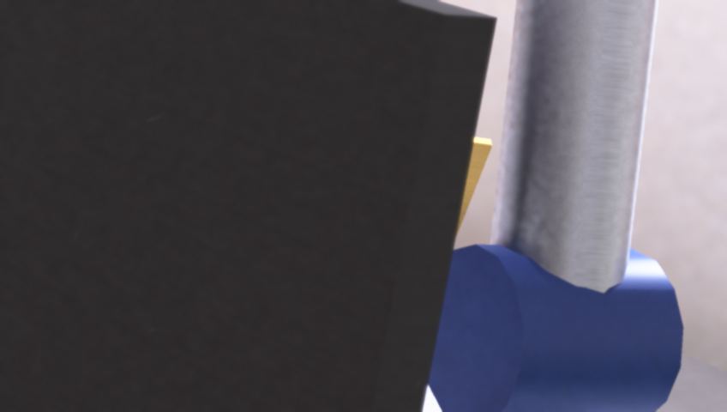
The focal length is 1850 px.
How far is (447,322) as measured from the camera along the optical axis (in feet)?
2.83

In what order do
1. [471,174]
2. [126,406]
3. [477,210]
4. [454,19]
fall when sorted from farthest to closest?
[477,210] > [471,174] > [126,406] > [454,19]

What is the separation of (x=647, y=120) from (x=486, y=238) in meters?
0.24

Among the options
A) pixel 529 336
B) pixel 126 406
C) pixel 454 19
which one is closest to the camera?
pixel 454 19

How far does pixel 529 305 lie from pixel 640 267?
0.08 meters

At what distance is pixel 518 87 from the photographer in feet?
2.77

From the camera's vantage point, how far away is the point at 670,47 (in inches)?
67.28

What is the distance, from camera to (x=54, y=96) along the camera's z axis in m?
0.61

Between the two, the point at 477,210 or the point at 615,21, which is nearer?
the point at 615,21

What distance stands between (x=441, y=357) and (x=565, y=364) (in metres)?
0.07

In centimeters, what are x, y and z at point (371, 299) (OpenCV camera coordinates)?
(0.2, 2.5, 50.0)

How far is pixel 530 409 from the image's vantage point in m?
0.83

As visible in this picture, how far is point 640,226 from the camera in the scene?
1740mm

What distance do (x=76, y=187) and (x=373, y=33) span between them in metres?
0.15

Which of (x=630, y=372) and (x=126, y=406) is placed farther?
(x=630, y=372)

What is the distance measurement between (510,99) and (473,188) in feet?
2.09

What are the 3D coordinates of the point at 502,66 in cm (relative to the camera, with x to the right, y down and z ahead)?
(14.0, -14.0, 186.1)

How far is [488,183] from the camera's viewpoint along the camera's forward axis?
1.88 m

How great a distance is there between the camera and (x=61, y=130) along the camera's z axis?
0.60 metres

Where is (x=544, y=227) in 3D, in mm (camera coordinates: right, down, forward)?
(82, 9, 836)

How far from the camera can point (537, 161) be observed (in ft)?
2.74

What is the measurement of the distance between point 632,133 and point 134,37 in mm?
331

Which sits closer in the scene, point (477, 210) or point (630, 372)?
point (630, 372)
